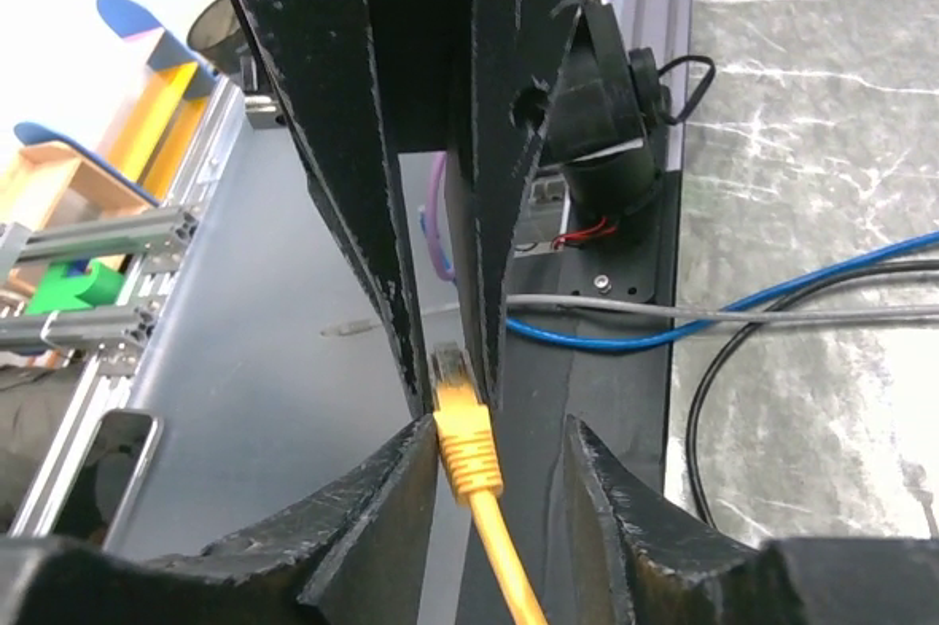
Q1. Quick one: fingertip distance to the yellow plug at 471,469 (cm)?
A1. 1.3 cm

